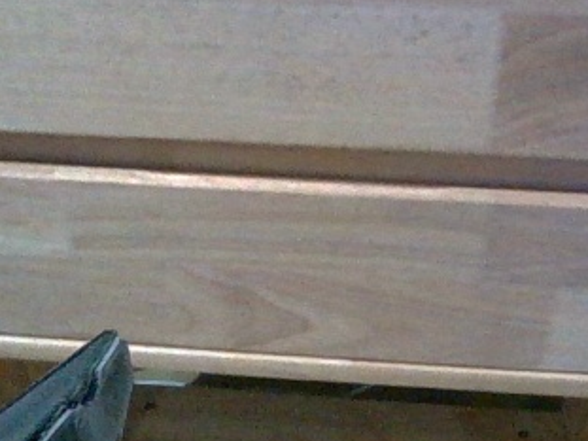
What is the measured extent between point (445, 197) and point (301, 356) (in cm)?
15.7

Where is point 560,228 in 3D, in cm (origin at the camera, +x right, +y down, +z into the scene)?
(15.5, 0.4, 42.6)

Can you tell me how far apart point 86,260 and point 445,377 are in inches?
9.69

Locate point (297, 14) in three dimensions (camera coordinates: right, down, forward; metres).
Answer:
(0.002, -0.104, 0.381)

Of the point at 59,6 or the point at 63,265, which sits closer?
the point at 59,6

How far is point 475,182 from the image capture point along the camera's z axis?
423mm

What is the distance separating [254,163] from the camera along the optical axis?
44.1cm

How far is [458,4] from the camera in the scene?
36.6 cm

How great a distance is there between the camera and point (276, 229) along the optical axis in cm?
45.8

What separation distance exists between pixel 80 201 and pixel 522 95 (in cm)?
26.7

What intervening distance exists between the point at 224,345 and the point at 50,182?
154 millimetres

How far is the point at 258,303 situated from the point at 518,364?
0.176m

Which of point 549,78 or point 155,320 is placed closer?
point 549,78

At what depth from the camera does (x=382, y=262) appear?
459 mm

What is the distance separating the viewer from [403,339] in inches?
19.25

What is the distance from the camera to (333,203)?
0.440 meters

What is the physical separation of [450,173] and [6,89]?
0.829ft

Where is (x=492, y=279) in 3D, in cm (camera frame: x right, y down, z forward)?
(12.1, 3.6, 45.3)

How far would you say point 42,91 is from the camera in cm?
42.9

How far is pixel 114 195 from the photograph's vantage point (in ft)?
1.512

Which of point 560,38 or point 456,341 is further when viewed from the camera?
point 456,341
